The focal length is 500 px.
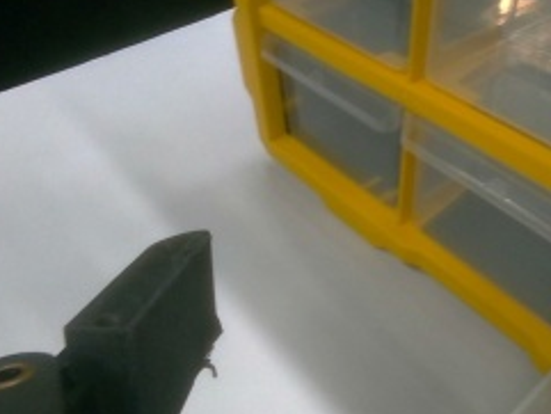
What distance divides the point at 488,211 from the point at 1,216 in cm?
32.7

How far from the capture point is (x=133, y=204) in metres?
0.369

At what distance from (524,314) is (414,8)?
0.157 m

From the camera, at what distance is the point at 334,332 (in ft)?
0.893

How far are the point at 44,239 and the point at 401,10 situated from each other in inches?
10.67

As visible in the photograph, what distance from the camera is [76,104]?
1.554ft

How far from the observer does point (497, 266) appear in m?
0.245

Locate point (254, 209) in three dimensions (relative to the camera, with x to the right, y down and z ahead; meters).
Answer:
(-0.013, 0.002, 0.350)

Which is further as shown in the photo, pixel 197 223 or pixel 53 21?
pixel 53 21

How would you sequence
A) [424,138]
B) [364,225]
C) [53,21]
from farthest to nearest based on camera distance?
1. [53,21]
2. [364,225]
3. [424,138]

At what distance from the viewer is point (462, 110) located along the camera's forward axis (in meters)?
0.208

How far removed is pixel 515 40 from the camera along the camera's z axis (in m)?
0.182

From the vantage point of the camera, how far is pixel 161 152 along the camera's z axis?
409 mm

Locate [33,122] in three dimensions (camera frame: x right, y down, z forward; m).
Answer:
(-0.206, -0.072, 0.460)

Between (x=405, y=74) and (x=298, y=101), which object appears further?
(x=298, y=101)

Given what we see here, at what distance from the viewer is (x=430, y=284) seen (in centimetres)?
28.6

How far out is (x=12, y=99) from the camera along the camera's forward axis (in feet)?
1.608

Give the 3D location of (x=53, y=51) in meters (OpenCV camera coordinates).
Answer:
(-0.215, -0.153, 0.527)

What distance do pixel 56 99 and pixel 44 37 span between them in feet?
0.257

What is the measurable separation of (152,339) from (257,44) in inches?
10.67

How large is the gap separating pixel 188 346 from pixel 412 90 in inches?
6.98

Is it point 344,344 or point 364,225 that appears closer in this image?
point 344,344

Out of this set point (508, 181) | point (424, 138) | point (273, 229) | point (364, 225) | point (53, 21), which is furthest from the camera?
point (53, 21)
